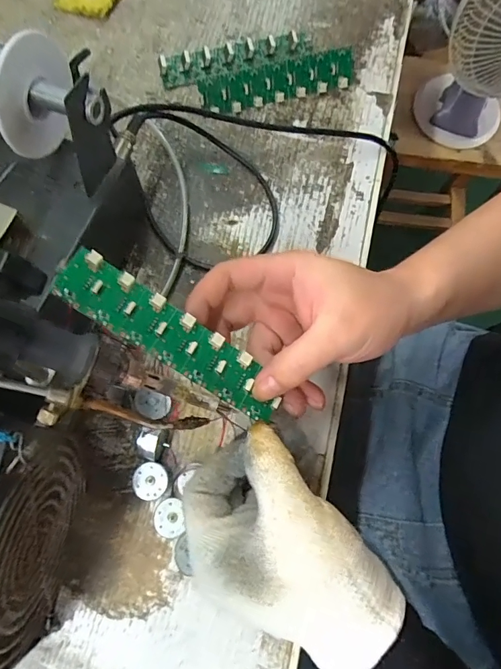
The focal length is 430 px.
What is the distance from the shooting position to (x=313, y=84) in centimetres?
37.6

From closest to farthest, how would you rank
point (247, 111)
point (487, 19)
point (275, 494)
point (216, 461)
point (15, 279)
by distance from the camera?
point (15, 279) < point (275, 494) < point (216, 461) < point (247, 111) < point (487, 19)

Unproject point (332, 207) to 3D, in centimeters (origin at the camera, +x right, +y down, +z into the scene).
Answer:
(6.7, -10.4, 35.2)

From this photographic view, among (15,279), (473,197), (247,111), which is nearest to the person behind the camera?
(15,279)

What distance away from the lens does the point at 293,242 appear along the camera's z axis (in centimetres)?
34.4

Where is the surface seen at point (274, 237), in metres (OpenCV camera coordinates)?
(0.019, -0.078, 0.346)

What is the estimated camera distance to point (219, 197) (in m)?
0.356

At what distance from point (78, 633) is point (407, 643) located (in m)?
0.195

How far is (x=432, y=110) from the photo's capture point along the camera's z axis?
2.443 feet

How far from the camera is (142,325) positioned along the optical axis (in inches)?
9.17

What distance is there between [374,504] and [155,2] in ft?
1.679

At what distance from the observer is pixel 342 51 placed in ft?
1.200

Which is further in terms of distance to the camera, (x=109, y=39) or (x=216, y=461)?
(x=109, y=39)

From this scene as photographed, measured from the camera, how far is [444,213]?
1052 millimetres

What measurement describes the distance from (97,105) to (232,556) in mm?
250

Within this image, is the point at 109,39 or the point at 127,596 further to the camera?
the point at 109,39

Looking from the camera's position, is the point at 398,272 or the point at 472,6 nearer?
the point at 398,272

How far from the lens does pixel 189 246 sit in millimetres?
340

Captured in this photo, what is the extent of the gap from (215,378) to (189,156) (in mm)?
216

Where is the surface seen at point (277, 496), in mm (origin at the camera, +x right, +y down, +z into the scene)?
(13, 77, 205)

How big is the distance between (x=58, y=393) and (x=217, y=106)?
0.974ft

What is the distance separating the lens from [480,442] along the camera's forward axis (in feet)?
1.288

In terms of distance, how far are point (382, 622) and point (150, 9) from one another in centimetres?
51.4
